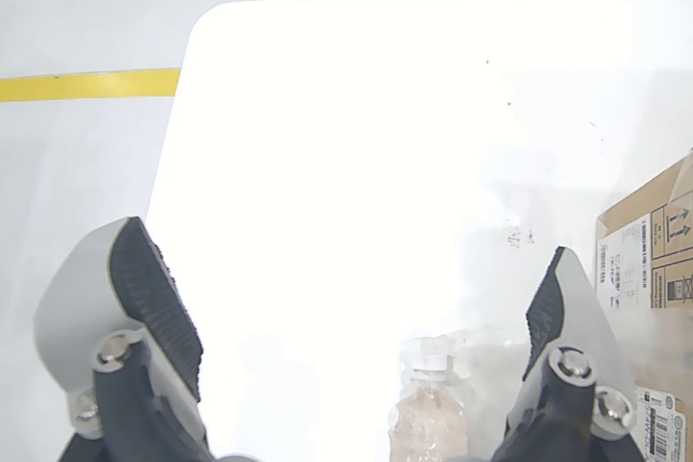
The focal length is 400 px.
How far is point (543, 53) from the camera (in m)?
0.42
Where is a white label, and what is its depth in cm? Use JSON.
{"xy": [623, 256], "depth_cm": 27.2}
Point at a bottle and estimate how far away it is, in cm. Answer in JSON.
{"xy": [429, 426], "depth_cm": 32.1}
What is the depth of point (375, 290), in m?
0.39
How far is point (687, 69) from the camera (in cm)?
39.4
